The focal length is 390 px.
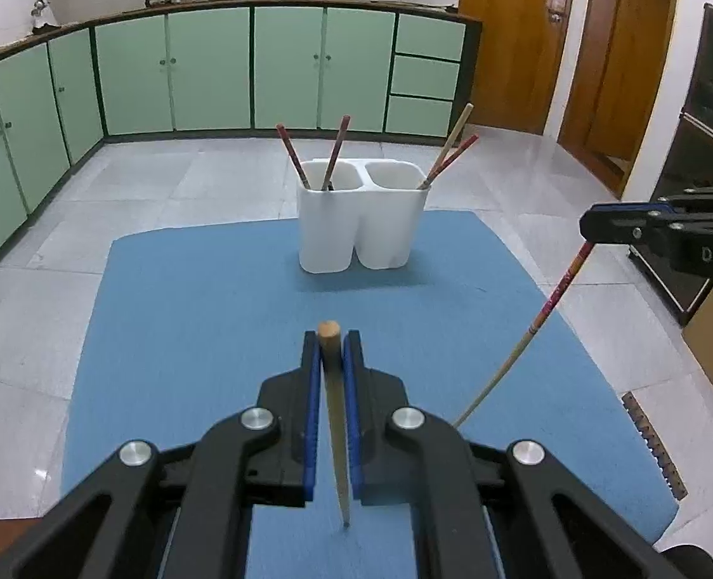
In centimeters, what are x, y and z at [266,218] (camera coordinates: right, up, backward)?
(-34.5, 27.1, -145.3)

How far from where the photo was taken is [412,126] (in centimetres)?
206.6

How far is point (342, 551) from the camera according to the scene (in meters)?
0.255

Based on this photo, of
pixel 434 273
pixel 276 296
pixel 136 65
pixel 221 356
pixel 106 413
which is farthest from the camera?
pixel 136 65

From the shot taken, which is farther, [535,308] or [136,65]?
[136,65]

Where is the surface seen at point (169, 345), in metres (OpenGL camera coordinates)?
(-0.197, -0.064, -0.378)

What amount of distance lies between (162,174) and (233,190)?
0.424 metres

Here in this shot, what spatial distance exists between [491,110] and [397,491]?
3.007m

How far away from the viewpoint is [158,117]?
73.18 inches

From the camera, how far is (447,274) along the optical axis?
1.683ft

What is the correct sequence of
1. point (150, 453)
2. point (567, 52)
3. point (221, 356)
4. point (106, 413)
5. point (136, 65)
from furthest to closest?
point (567, 52) > point (136, 65) > point (221, 356) > point (106, 413) > point (150, 453)

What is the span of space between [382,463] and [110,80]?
2419 millimetres

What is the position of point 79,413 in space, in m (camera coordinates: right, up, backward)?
(-0.267, -0.131, -0.299)

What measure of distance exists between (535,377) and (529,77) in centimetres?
279.9

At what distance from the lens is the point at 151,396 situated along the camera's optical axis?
1.087ft

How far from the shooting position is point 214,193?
1.555 m

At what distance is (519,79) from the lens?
2.392m

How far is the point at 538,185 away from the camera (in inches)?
76.59

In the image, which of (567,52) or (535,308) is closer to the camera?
(535,308)

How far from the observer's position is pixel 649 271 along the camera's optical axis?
1.458 metres

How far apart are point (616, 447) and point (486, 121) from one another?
2.785 metres

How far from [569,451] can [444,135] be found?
2095 mm

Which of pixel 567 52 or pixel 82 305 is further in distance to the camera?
pixel 567 52
